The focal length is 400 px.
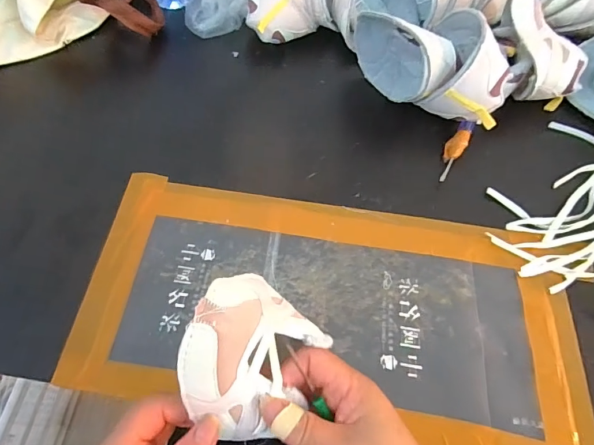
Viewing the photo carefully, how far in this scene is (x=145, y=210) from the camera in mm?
414

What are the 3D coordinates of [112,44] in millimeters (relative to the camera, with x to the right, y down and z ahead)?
(-276, -265, 557)

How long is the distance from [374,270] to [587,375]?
0.18 metres

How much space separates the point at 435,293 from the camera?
0.39m

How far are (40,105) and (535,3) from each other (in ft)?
2.01

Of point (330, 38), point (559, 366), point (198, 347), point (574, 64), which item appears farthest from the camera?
point (330, 38)

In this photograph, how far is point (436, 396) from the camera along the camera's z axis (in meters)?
0.35

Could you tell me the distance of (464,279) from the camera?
0.40 m

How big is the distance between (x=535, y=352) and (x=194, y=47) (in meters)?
0.54

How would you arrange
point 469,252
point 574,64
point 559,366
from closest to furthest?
point 559,366
point 469,252
point 574,64

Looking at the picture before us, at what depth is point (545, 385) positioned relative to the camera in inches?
14.36

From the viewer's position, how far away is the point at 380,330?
373 millimetres

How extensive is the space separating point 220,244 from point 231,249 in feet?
0.04

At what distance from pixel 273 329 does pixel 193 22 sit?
0.46m

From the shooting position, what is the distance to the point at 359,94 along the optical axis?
1.847 feet

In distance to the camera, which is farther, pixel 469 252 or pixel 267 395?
pixel 469 252

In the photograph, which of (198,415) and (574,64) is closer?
(198,415)

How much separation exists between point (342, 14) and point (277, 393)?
0.47 meters

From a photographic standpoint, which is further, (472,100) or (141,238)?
(472,100)

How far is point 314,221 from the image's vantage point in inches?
16.66

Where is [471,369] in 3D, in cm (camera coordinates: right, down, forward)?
(14.2, 12.1, 36.4)

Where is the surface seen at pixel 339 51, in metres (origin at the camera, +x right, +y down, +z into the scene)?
(0.056, -0.239, 0.555)

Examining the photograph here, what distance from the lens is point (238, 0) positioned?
1.710ft
